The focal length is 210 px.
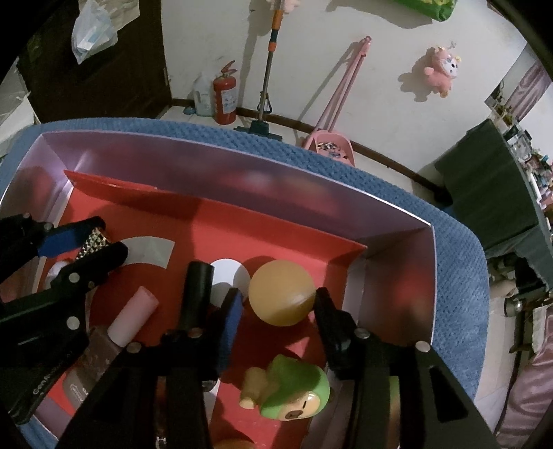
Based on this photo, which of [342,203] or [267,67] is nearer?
[342,203]

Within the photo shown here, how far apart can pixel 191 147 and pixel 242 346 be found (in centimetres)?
11.6

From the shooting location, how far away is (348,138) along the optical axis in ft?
3.698

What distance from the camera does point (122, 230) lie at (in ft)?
0.425

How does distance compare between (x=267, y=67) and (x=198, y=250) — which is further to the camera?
(x=267, y=67)

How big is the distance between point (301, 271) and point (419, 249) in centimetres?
6.7

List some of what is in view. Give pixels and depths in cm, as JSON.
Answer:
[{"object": "tan ball", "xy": [282, 296], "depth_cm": 11.1}, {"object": "green-hooded figurine", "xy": [294, 390], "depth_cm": 8.1}, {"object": "pale pink cylinder", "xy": [133, 316], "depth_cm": 10.1}]

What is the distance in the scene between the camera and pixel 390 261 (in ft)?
0.374

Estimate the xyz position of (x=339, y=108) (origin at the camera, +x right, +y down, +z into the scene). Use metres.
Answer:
(0.328, -0.693, 0.932)

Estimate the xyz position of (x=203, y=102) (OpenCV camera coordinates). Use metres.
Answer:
(-0.437, -0.816, 1.016)

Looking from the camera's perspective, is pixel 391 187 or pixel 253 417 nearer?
pixel 253 417

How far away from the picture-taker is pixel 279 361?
0.302ft

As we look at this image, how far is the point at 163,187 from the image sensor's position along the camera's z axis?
121 mm

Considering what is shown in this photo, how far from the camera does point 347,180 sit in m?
0.181

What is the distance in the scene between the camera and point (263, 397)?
8.3 cm

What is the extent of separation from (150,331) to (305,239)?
118mm

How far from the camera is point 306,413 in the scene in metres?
0.082

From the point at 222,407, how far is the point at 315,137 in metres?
1.239
